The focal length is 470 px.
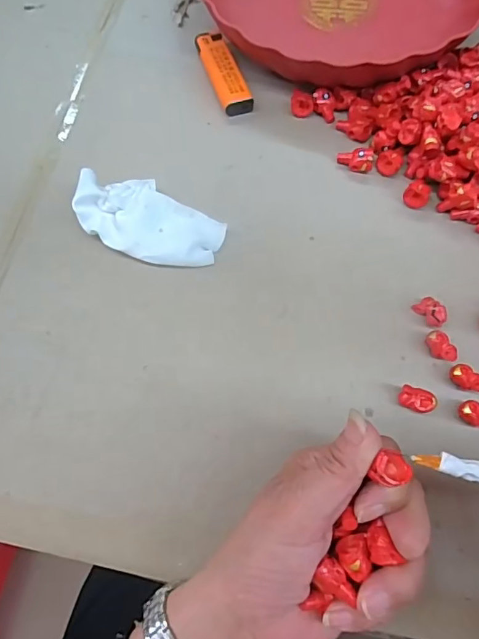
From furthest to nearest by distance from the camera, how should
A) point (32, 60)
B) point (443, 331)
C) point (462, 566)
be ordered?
point (32, 60) → point (443, 331) → point (462, 566)

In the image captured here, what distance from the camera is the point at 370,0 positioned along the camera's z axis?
0.40 metres

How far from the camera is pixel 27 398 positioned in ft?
0.95

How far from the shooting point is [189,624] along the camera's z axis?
22.0 cm

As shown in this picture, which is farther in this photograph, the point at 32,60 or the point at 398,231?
the point at 32,60

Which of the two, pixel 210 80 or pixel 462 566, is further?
pixel 210 80

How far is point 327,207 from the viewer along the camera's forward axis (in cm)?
33.5

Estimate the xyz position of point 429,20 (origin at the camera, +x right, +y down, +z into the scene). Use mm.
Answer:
(156, -246, 384)

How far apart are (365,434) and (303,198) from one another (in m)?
0.19

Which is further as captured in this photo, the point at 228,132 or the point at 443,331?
the point at 228,132

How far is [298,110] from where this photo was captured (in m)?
0.36

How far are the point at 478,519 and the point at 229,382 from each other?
161 millimetres

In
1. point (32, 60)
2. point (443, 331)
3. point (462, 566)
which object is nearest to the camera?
point (462, 566)

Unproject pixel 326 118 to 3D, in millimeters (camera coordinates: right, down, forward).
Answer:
(67, -155, 361)

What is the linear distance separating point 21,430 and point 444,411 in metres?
0.26

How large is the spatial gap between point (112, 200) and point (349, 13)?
0.896 ft

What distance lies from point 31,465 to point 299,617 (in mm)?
173

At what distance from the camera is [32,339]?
0.989ft

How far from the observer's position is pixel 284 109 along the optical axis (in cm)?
36.2

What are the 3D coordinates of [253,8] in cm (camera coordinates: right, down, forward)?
(1.2, -26.4, 39.6)

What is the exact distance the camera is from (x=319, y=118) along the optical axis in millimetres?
362

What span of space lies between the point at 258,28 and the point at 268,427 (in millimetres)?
328

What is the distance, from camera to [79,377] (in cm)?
29.2
